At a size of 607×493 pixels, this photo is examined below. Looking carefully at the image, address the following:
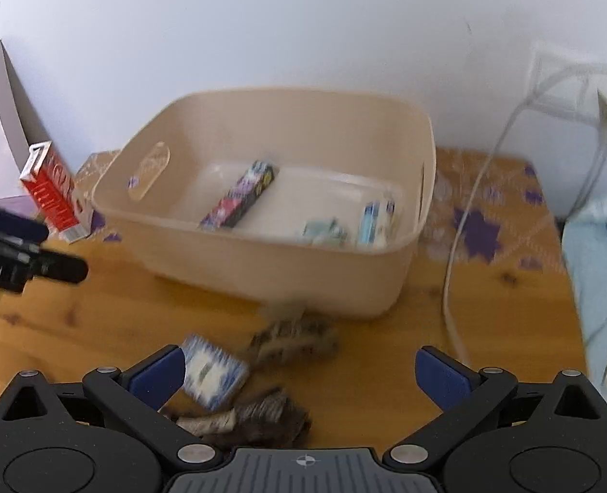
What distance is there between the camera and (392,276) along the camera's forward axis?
0.246 meters

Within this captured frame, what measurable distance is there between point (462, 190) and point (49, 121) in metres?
0.691

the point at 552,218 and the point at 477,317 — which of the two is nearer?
the point at 477,317

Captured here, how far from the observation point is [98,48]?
0.404 metres

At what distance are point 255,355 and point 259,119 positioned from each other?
25.7cm

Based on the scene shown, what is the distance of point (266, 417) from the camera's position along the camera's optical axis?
0.237m

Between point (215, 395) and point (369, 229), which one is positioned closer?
point (215, 395)

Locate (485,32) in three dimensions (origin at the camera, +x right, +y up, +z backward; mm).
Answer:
(204, 248, -317)

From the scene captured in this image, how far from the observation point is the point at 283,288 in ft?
0.901

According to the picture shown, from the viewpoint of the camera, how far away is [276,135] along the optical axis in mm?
402

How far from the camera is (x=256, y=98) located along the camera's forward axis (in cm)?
36.8

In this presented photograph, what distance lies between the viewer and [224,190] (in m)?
0.432

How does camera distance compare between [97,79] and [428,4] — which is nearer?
[428,4]

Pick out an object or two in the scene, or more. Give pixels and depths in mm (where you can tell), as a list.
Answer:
- white-blue tube (371,219): 374 mm
- white cable (449,268)
- long cartoon-print box (240,202): 388 mm
- leopard-print clip (293,337): 268 mm
- beige bin (289,274): 254 mm
- wall socket (592,107): 337 mm

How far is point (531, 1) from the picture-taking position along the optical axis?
0.873 ft

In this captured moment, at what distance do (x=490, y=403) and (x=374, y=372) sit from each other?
0.227 meters

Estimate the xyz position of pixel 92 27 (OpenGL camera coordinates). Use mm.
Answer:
(-304, 318, -378)

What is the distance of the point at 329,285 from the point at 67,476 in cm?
22.2
